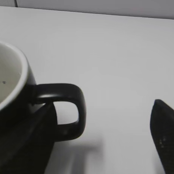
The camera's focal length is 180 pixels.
- pre-approach gripper alignment for the black mug at column 9, row 106 (cm): left 4.4, up 2.6
